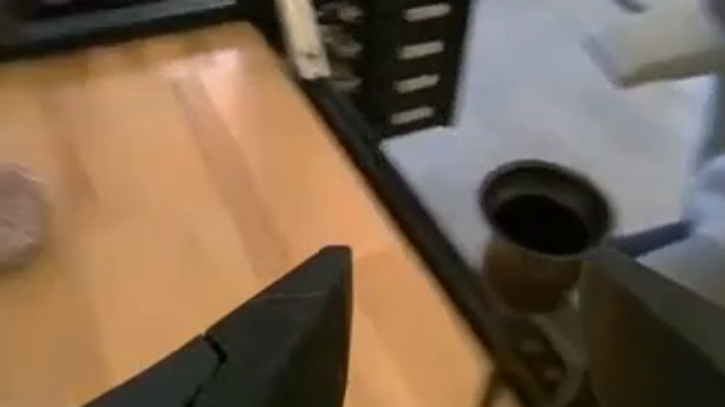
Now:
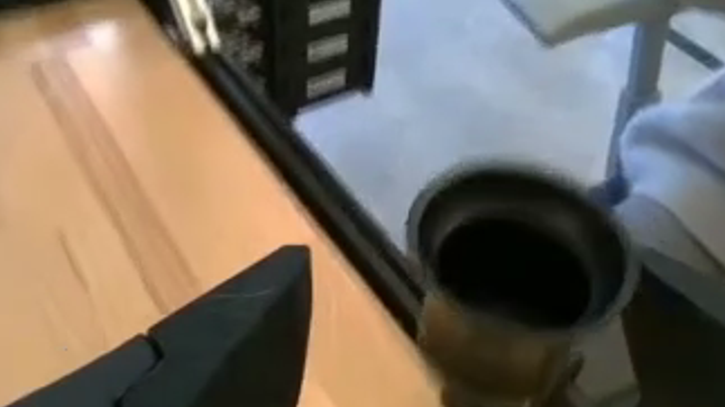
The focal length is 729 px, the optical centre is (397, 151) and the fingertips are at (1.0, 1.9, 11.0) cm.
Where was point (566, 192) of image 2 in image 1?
[579, 181]
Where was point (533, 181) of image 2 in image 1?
[557, 172]
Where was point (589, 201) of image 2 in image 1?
[589, 187]
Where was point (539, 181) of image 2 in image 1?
[562, 173]
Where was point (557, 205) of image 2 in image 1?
[568, 189]
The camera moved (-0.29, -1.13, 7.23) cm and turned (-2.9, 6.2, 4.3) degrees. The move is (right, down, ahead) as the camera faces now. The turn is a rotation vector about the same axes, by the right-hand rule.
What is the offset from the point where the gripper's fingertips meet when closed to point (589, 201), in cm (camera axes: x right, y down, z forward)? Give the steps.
Same point in image 1: (589, 187)
Lens distortion: small
Without the rotation = (589, 187) rotated by (2.9, -6.2, -4.3) degrees = (507, 138)
Shift in x = 507 − 589 = -82 px
Pixels from centre = 507 − 397 = 110 px
Depth = (focal length × move right − pixels from centre × move ahead) ÷ shift = (729 × (-0.29) − 110 × 7.23) ÷ (-82) = (-211.41 − 795.3) ÷ (-82) = -1006.71 ÷ (-82) = 12.3 cm
Right of the camera = (x − centre x) × depth ÷ focal length = (589 − 397) × 12.3 ÷ 729 = 3.2 cm
Down from the camera = (y − centre y) × depth ÷ focal length = (201 − 151) × 12.3 ÷ 729 = 0.8 cm
From the fingertips = (right, down, depth) − fingertips = (3.2, 0.8, 12.3) − (1.0, 1.9, 11.0) = (2.2, -1.1, 1.3) cm
Is that point where the fingertips would close? no
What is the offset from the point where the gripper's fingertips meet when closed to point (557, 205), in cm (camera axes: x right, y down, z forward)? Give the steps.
Same point in image 1: (568, 189)
Lens distortion: small
Without the rotation = (568, 189) rotated by (2.9, -6.2, -4.3) degrees = (487, 142)
Shift in x = 487 − 557 = -70 px
Pixels from centre = 487 − 397 = 90 px
Depth = (focal length × move right − pixels from centre × move ahead) ÷ shift = (729 × (-0.29) − 90 × 7.23) ÷ (-70) = (-211.41 − 650.7) ÷ (-70) = -862.11 ÷ (-70) = 12.3 cm
Right of the camera = (x − centre x) × depth ÷ focal length = (557 − 397) × 12.3 ÷ 729 = 2.7 cm
Down from the camera = (y − centre y) × depth ÷ focal length = (205 − 151) × 12.3 ÷ 729 = 0.9 cm
From the fingertips = (right, down, depth) − fingertips = (2.7, 0.9, 12.3) − (1.0, 1.9, 11.0) = (1.7, -1.0, 1.3) cm
Is that point where the fingertips would close? no
